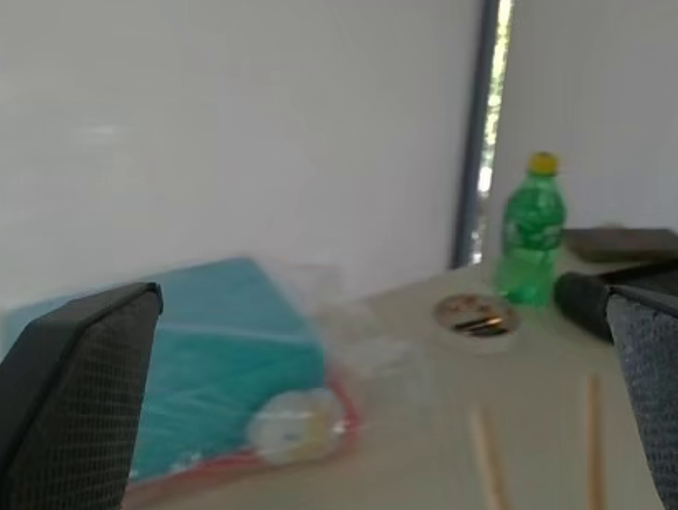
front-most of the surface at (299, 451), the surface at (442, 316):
surface at (299, 451)
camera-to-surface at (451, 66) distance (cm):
91.2
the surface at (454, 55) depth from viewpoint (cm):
90.5
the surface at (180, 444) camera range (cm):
45.4
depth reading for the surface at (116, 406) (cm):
8.2
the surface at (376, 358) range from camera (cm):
55.9
